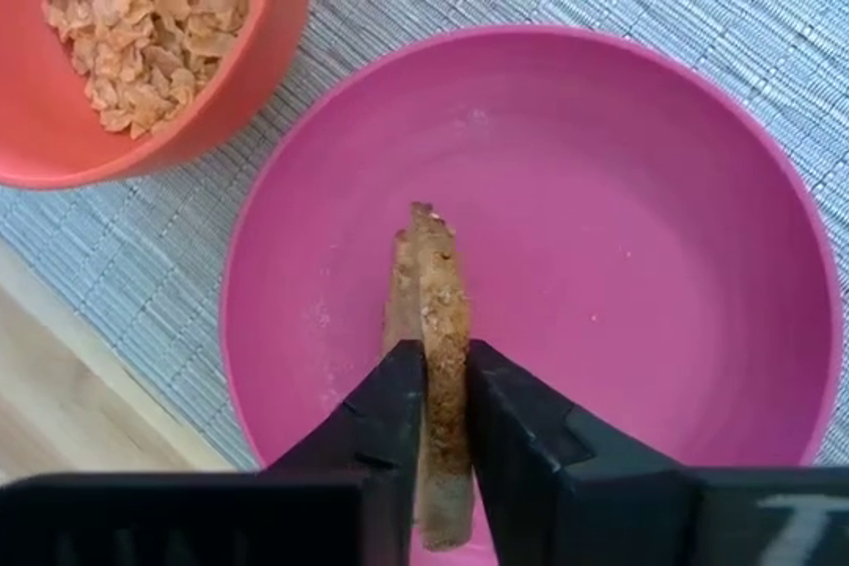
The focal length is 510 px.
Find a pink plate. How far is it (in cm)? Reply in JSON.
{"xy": [657, 236], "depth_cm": 17.4}
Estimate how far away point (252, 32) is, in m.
0.13
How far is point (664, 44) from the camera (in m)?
0.17
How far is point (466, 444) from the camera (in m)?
0.10
